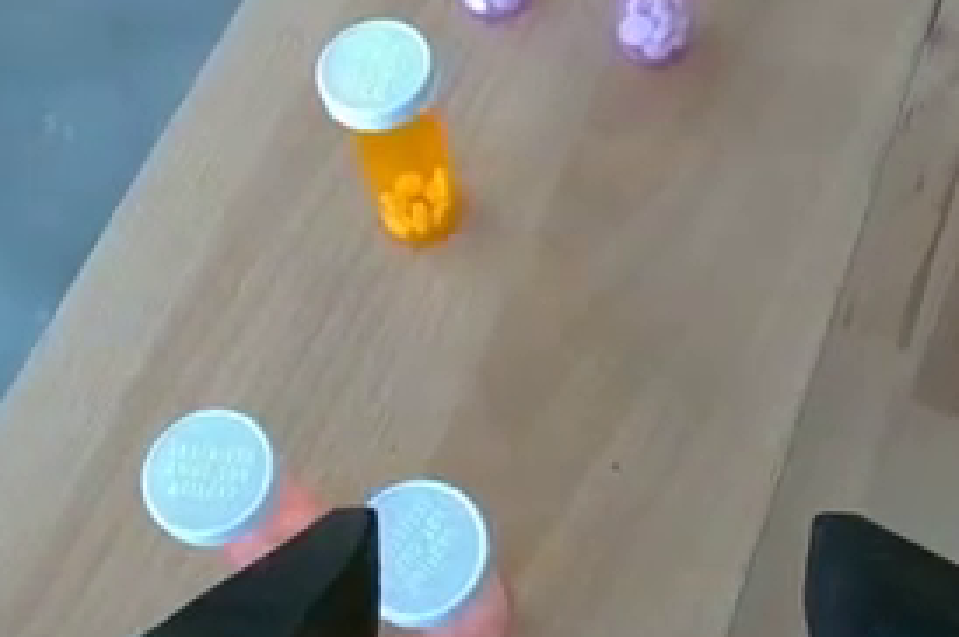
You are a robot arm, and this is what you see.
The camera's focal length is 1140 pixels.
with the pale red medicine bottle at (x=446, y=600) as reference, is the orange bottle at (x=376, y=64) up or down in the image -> Up
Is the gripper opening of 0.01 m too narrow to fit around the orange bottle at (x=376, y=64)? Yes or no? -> Yes
